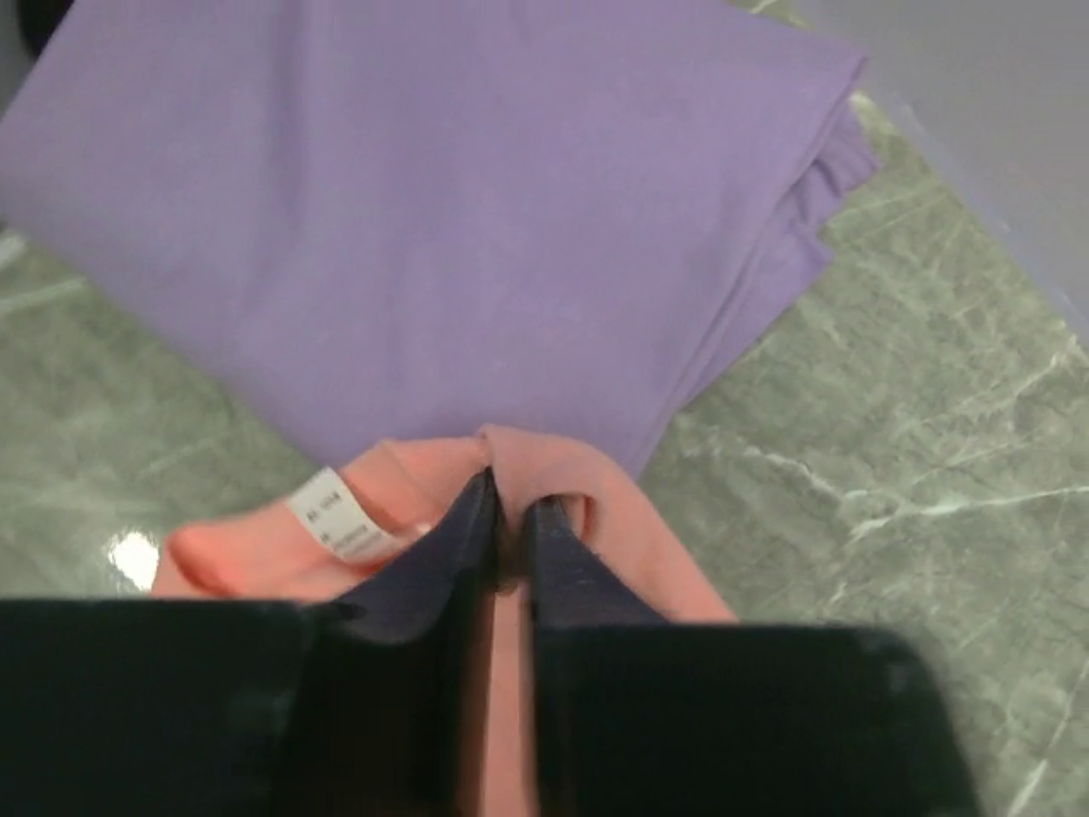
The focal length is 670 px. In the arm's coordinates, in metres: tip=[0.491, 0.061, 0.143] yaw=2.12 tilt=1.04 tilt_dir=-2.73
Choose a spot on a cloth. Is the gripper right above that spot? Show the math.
Cloth: pixel (421, 217)
Spot straight below the gripper: (460, 497)
Error right in the image ≈ -0.022 m
Error up in the image ≈ 0.089 m
Image right, in the arm's axes = (cos(yaw), sin(yaw)) = (cos(2.12), sin(2.12)) = (-0.522, 0.853)
Image up, in the arm's axes = (-sin(yaw), cos(yaw)) = (-0.853, -0.522)
Move = error right · image right + error up · image up = -0.022 · (-0.522, 0.853) + 0.089 · (-0.853, -0.522) = (-0.064, -0.065) m
Goal = tip + move = (0.491, 0.061) + (-0.064, -0.065) = (0.427, -0.004) m
Length of the move = √((-0.064)² + (-0.065)²) = 0.091 m
Lined up (within 0.02 m)? 0.091 ≥ 0.02, so no
